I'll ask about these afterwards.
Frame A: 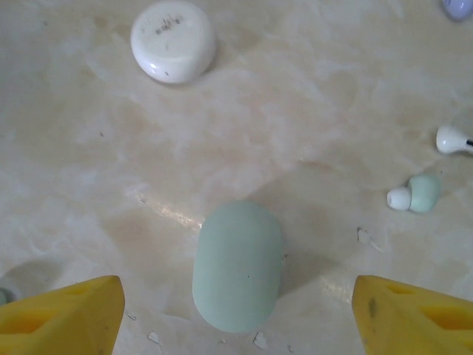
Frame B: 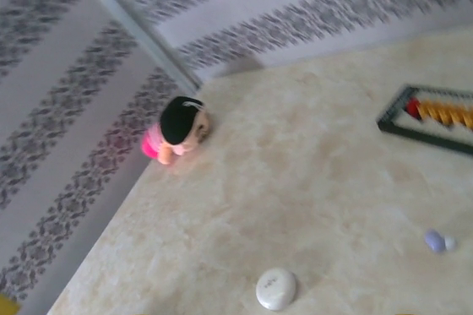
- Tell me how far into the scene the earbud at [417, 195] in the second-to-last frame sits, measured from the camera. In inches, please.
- 6.0 in
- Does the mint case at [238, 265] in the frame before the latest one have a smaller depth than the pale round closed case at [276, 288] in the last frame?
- yep
